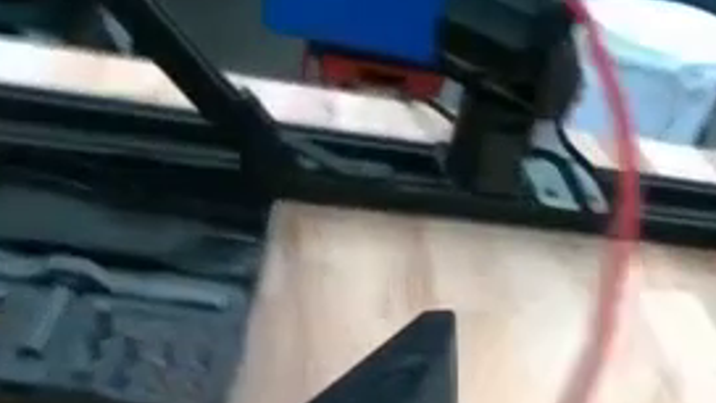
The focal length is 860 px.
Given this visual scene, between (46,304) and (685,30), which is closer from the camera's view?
(46,304)

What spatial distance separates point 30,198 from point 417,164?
23.5 cm

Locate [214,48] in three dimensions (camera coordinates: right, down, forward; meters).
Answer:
(-0.396, -0.438, 2.569)

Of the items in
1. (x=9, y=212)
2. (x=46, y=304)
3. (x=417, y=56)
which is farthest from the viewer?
(x=417, y=56)

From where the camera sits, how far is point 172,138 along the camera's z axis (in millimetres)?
563

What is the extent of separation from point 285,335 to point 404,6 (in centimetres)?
157.3

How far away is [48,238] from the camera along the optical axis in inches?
18.20

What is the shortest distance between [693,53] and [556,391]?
1360 mm

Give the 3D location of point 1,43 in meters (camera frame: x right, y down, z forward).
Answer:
(-0.251, -0.114, 0.670)

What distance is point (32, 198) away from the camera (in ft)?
1.62

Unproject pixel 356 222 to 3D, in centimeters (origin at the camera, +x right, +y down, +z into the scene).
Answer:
(0.1, 1.3, 53.3)

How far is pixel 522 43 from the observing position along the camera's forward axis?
49.3cm

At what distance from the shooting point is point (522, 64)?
0.51 metres

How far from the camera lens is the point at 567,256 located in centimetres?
54.0

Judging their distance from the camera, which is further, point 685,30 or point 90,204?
point 685,30

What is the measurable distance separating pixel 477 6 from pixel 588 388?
0.747 ft

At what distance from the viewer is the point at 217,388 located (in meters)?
0.37

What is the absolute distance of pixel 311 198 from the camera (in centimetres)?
54.3

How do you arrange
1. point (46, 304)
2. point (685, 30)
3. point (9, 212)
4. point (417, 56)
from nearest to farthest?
point (46, 304) → point (9, 212) → point (685, 30) → point (417, 56)

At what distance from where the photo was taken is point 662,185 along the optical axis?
2.022 ft

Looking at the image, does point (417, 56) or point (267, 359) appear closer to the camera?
point (267, 359)

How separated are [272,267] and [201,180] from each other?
8.1 centimetres

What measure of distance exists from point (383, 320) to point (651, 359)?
0.15m
